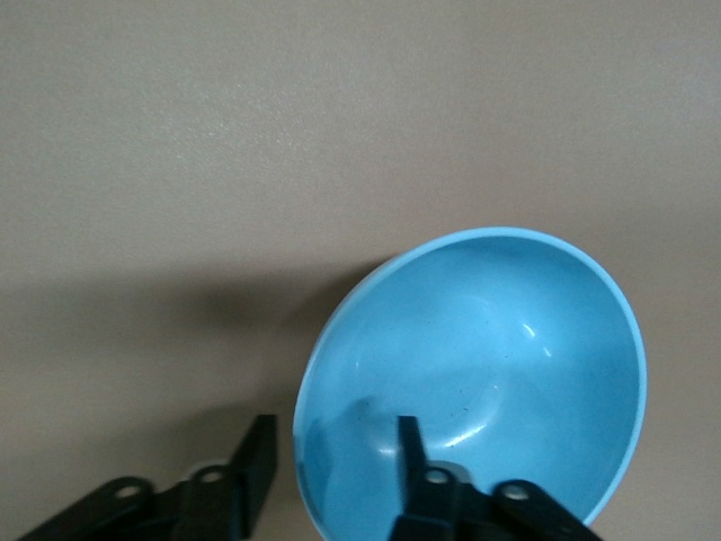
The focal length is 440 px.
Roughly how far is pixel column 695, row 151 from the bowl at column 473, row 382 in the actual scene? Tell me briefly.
About 159 mm, straight-line.

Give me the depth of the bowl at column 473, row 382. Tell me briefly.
193 mm from the camera.

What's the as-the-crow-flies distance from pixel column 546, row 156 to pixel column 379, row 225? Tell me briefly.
Straight line: 84 mm.

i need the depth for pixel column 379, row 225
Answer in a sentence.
Its depth is about 180 mm.

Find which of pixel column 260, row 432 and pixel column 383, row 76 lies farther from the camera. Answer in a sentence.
I'd go with pixel column 383, row 76.

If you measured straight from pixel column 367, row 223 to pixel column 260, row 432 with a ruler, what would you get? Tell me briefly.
roughly 88 mm

